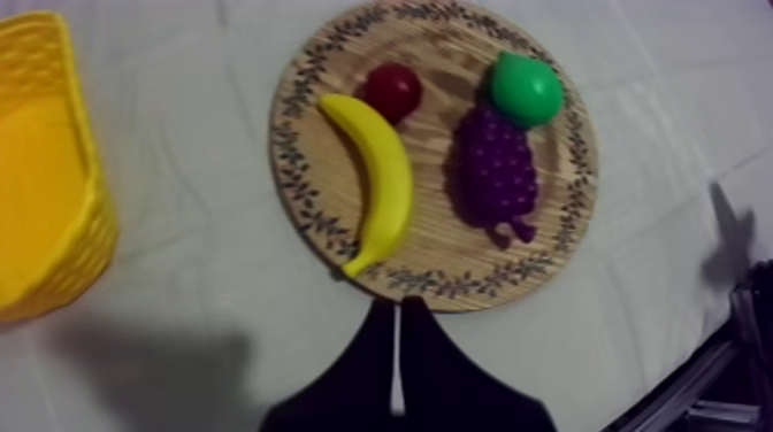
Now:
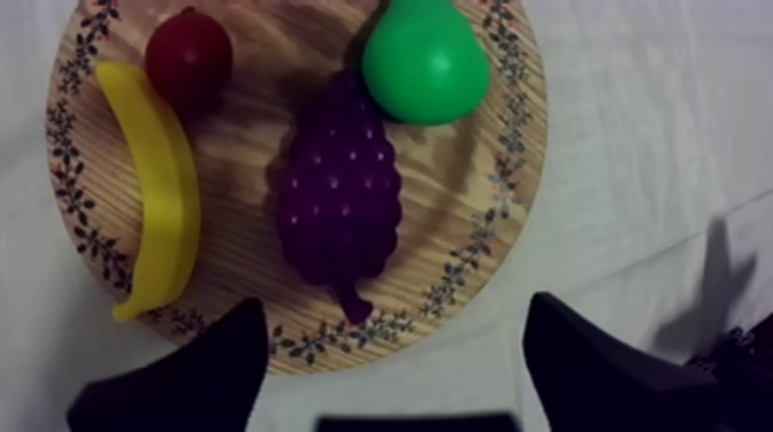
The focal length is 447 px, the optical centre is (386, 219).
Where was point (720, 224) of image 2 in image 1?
[716, 186]
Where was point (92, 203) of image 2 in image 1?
[316, 192]
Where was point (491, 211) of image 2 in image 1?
[577, 181]
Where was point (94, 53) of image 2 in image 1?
[311, 92]
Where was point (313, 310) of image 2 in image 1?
[488, 256]
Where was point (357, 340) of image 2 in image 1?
[520, 275]
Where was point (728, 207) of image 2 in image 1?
[718, 174]
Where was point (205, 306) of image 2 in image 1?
[413, 262]
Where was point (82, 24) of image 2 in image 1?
[297, 74]
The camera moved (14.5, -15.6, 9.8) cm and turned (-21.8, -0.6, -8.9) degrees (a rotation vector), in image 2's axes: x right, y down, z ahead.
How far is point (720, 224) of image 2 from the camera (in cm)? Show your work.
Same point in image 1: (716, 186)
Lens distortion: too large to triangulate
Estimated depth: about 34.5 cm
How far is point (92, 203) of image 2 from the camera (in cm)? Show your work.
Same point in image 1: (316, 192)
Lens distortion: too large to triangulate
Estimated depth: about 23.5 cm
